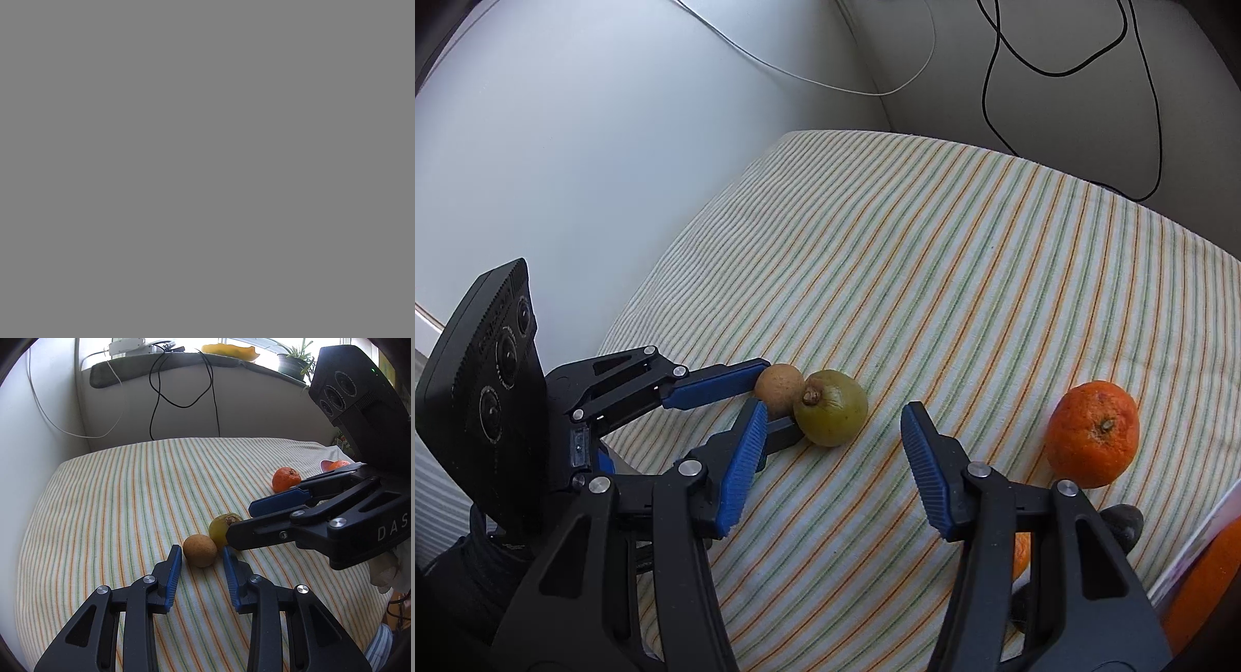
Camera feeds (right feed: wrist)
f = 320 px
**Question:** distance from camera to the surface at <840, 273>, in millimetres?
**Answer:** 179 millimetres.

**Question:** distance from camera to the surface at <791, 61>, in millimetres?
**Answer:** 291 millimetres.

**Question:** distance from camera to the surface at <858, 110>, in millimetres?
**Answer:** 396 millimetres.

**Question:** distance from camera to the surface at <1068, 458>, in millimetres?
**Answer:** 74 millimetres.

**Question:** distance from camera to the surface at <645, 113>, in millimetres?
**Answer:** 221 millimetres.

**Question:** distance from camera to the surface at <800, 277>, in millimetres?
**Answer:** 190 millimetres.

